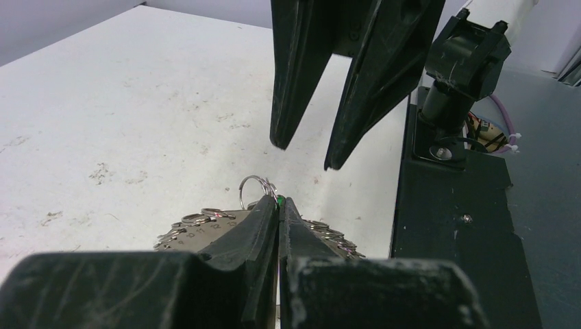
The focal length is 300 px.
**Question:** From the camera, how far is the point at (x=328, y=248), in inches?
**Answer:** 3.2 inches

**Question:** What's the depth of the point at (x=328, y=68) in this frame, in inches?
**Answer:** 22.6 inches

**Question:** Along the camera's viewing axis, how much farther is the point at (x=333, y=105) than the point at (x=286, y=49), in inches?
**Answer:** 13.5 inches

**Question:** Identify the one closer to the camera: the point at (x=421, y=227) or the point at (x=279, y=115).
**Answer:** the point at (x=279, y=115)

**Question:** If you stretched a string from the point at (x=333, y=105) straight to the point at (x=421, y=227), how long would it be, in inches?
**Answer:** 9.6 inches

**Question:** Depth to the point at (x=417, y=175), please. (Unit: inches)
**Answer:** 15.1 inches

